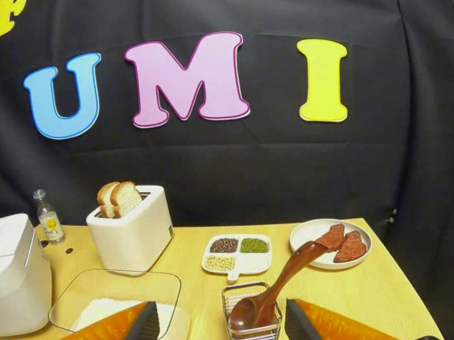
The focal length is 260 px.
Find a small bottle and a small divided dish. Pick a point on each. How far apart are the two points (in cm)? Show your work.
Small bottle: pixel (43, 210), depth ~ 64.9 cm
Small divided dish: pixel (226, 260), depth ~ 55.7 cm
Difference across the image ~ 56.2 cm
Depth difference = 64.9 - 55.7 = 9.2 cm
Straight-line distance = sqrt(difference across the image**2 + depth difference**2) = sqrt(56.2**2 + 9.2**2) = 56.9 cm
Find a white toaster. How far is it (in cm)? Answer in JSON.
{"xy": [133, 235], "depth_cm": 51.6}
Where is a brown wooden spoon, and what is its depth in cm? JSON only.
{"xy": [251, 314], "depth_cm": 31.6}
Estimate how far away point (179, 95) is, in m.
0.70
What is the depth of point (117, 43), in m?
0.62
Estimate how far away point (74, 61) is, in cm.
62.8
